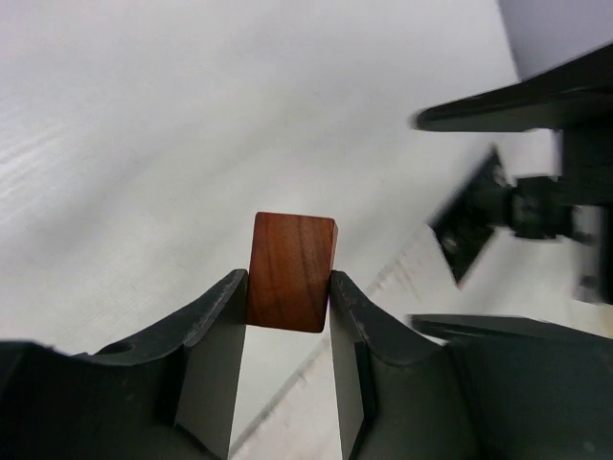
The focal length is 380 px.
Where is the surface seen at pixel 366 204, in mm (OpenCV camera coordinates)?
(70, -35, 412)

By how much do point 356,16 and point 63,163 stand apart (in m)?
0.316

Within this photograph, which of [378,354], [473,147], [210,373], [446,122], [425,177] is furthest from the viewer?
[473,147]

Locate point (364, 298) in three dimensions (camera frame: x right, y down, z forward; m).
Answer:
(0.018, 0.018, 0.111)

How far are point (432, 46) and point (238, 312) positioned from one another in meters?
0.459

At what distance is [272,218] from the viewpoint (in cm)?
13.5

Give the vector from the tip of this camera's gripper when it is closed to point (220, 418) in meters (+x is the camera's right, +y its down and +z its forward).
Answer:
(-0.017, 0.033, -0.047)

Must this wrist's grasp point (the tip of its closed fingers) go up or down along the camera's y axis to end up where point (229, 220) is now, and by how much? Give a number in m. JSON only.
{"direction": "up", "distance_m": 0.030}

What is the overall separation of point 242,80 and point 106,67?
0.351 ft

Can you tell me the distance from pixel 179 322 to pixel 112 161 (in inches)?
8.79

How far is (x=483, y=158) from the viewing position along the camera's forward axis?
53.2 centimetres

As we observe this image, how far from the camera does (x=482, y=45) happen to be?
1.697 ft

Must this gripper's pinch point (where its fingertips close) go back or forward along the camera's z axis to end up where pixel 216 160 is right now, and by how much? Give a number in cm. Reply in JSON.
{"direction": "forward", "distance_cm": 16.6}

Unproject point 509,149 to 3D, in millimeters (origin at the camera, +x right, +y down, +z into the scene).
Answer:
(314, -131, 565)

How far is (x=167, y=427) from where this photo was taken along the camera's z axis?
6.4 cm

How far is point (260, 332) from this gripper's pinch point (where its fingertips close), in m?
0.213

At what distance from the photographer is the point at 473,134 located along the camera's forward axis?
0.518m

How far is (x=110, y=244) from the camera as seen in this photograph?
0.896 feet

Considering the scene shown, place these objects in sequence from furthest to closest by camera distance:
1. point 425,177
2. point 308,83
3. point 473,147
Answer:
point 473,147, point 425,177, point 308,83

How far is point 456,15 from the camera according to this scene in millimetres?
482

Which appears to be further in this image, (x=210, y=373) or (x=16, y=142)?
(x=16, y=142)

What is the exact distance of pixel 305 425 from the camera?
382mm

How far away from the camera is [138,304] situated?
28.6 cm

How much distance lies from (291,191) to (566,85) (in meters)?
0.249

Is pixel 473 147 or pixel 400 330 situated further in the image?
pixel 473 147

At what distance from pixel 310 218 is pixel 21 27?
0.246 metres

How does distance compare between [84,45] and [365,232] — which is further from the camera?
[365,232]
